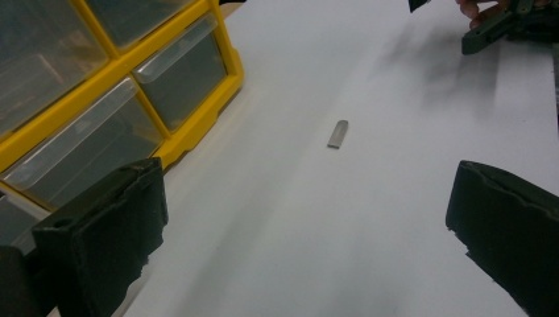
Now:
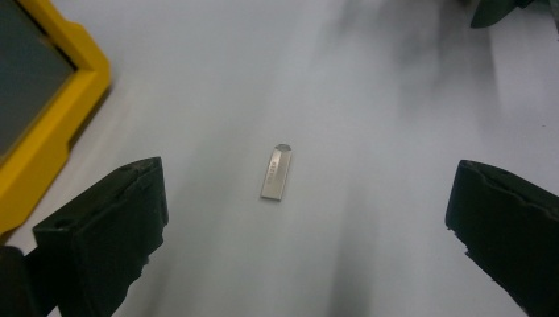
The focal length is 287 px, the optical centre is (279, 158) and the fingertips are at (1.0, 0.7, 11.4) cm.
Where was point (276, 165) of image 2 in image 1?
[338, 131]
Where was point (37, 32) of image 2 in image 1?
[218, 53]
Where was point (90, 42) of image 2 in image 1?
[238, 60]
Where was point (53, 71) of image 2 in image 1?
[216, 75]
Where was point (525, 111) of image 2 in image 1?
[512, 111]
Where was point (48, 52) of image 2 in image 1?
[217, 64]
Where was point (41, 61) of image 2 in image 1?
[215, 67]
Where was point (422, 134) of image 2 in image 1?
[434, 121]
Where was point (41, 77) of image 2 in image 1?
[213, 75]
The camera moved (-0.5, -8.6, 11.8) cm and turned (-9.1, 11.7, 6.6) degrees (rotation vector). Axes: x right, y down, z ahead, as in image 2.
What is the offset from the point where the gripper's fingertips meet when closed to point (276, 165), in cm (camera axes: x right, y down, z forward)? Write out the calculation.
Same point in image 1: (338, 131)
Lens distortion: small
Corrected for the turn = (338, 131) rotated by (9.1, -11.7, -6.6) degrees = (273, 82)
Shift in y = 82 - 165 = -83 px
Pixels from centre = 82 - 158 = -76 px
Depth = (focal length × move down - pixels from centre × move ahead) / shift = (287 × (-8.6) - (-76) × 11.8) / (-83) = (-2468.2 - (-896.8)) / (-83) = -1571.4 / (-83) = 18.9 cm
Right of the camera = (x - centre x) × depth / focal length = (276 - 279) × 18.9 / 287 = -0.2 cm
Down from the camera = (y - centre y) × depth / focal length = (165 - 158) × 18.9 / 287 = 0.5 cm
Offset = (right, down, depth) - fingertips = (-0.2, 0.5, 18.9) - (1.0, 0.7, 11.4) = (-1.2, -0.2, 7.5) cm
Between the fingers? no
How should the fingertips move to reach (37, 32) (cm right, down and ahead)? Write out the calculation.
Same point in image 1: (218, 53)
Lens distortion: small
Corrected for the turn = (218, 53) rotated by (9.1, -11.7, -6.6) degrees = (129, 0)
Shift in x = 129 - 37 = 92 px
Pixels from centre = 129 - 279 = -150 px
Depth = (focal length × move right - pixels from centre × move ahead) / shift = (287 × (-0.5) - (-150) × 11.8) / 92 = (-143.5 - (-1770)) / 92 = 1626.5 / 92 = 17.7 cm
Right of the camera ≈ -15.1 cm
Down from the camera ≈ -7.9 cm
Offset = (right, down, depth) - fingertips = (-15.1, -7.9, 17.7) - (1.0, 0.7, 11.4) = (-16.1, -8.6, 6.3) cm
Between the fingers? no
